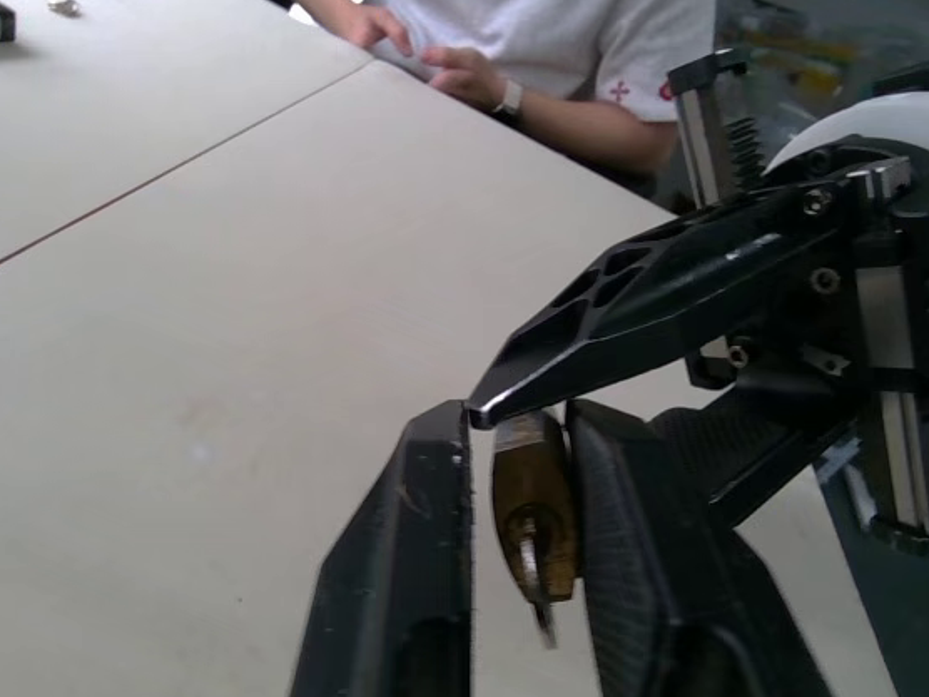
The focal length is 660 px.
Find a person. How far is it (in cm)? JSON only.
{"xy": [540, 35], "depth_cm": 77.7}
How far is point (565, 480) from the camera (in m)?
0.089
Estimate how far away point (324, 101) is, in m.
0.452
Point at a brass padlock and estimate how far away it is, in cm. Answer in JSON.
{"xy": [532, 490], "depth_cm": 8.8}
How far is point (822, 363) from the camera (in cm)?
12.5
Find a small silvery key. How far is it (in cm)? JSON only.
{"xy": [540, 594], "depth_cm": 8.4}
